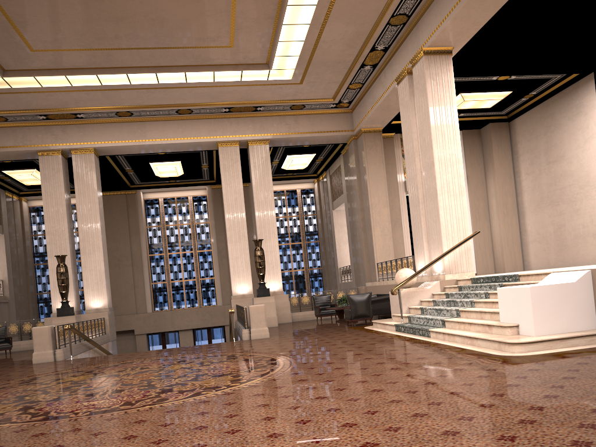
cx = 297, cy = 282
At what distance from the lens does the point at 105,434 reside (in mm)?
4356

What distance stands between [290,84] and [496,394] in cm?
1331

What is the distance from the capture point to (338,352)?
8288 mm

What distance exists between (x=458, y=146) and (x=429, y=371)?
7731 mm

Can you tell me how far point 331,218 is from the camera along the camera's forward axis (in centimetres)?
2332

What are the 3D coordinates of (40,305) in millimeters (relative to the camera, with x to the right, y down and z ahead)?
(-11730, 1043, 23355)

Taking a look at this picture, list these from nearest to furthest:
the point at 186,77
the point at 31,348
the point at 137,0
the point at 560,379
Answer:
1. the point at 560,379
2. the point at 137,0
3. the point at 186,77
4. the point at 31,348

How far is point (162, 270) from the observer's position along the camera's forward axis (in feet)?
79.5

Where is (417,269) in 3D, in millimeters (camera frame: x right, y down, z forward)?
(3117, -330, 13428)

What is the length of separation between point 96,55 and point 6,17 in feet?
7.49

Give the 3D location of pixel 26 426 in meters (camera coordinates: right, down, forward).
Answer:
(-2.62, 1.40, 4.96)

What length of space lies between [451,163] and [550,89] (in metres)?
6.66

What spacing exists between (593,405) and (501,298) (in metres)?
3.85

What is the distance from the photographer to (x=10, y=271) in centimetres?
2106

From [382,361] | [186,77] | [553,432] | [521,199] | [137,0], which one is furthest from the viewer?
[521,199]

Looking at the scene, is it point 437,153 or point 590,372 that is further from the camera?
point 437,153

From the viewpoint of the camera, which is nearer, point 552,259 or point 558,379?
point 558,379

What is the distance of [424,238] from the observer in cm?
1284

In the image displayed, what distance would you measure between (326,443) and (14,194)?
75.1 feet

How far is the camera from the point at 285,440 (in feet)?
12.1

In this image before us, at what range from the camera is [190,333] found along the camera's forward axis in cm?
2358

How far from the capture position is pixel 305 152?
2049cm

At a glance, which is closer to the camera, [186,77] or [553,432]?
[553,432]
